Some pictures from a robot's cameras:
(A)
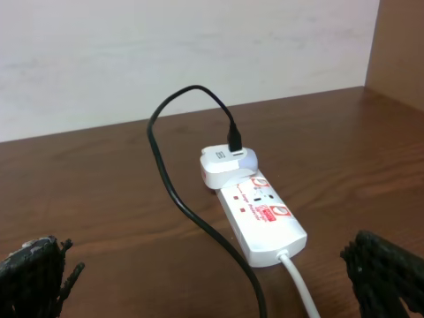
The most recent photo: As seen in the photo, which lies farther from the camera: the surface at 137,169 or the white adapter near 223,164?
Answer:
The surface at 137,169 lies farther out.
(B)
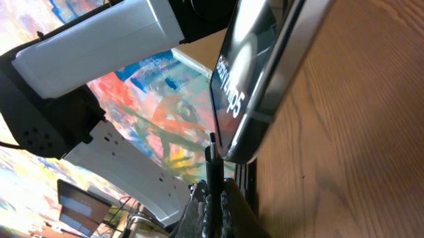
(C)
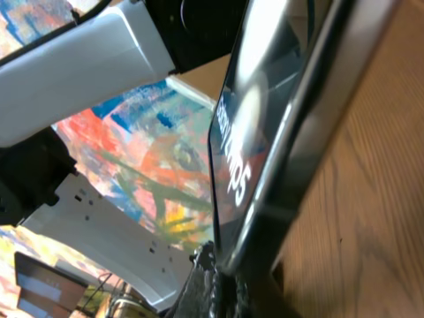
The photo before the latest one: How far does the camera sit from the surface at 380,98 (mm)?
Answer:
Maybe 328 mm.
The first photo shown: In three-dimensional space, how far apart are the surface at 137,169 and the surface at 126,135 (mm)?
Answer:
approx 133 mm
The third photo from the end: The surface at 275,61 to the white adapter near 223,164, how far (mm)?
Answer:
About 375 mm.
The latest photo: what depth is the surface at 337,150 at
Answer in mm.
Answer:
486 mm.
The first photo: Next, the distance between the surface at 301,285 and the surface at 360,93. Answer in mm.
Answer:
That's roughly 555 mm.
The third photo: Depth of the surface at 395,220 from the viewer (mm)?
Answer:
Estimated at 323 mm.
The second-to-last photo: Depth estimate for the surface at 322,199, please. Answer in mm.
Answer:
The depth is 329 mm.
